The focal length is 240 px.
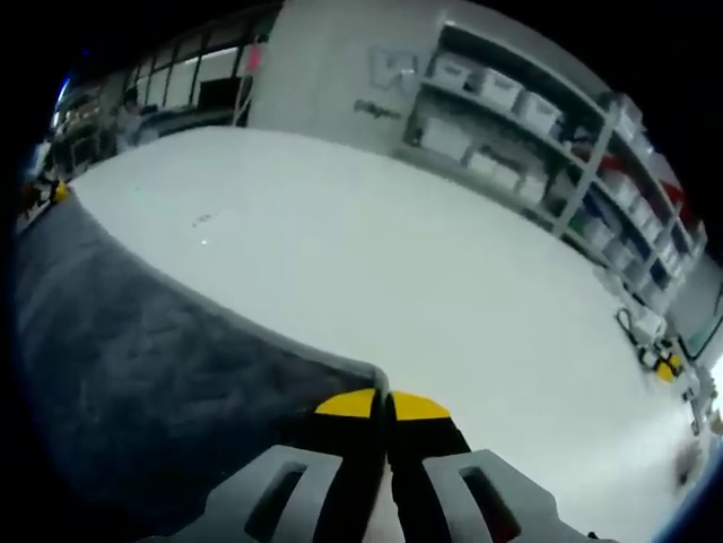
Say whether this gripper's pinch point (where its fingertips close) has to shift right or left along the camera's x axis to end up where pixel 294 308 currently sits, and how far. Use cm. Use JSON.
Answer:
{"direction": "left", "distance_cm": 6.6}

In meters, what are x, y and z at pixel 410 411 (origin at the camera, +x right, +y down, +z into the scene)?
(0.013, 0.053, 0.089)

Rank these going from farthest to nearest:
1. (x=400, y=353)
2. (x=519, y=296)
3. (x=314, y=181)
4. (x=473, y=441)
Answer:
1. (x=314, y=181)
2. (x=519, y=296)
3. (x=400, y=353)
4. (x=473, y=441)

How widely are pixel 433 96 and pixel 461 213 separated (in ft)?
6.634

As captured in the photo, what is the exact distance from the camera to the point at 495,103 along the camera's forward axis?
1151 mm

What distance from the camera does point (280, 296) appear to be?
0.154 m

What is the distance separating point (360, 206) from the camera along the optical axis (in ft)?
0.994

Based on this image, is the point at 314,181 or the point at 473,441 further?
the point at 314,181

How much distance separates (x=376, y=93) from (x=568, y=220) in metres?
2.033

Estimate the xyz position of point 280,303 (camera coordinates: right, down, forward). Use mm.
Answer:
(-64, 14, 150)

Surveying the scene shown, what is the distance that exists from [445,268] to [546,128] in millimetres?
1813

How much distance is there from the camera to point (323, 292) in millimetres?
170

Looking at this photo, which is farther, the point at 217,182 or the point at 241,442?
the point at 217,182

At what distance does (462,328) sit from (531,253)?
325 millimetres

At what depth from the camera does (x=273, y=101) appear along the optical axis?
1.782 m

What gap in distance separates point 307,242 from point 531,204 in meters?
2.009

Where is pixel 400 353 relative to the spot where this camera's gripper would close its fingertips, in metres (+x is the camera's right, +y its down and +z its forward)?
(0.003, -0.010, 0.021)

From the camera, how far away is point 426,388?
0.437 feet

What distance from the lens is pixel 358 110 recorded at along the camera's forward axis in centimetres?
186.6

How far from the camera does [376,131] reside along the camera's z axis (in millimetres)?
1980

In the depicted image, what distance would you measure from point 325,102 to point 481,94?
147.8cm

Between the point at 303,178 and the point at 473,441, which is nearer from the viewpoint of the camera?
the point at 473,441

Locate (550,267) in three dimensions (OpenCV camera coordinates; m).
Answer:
(0.338, -0.029, 0.382)

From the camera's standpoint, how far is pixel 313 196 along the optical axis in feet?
0.957

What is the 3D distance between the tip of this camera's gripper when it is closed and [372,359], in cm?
2.1

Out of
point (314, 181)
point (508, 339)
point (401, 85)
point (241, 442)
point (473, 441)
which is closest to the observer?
point (241, 442)

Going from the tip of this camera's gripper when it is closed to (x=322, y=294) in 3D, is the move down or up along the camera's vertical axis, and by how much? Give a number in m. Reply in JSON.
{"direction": "up", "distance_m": 0.047}
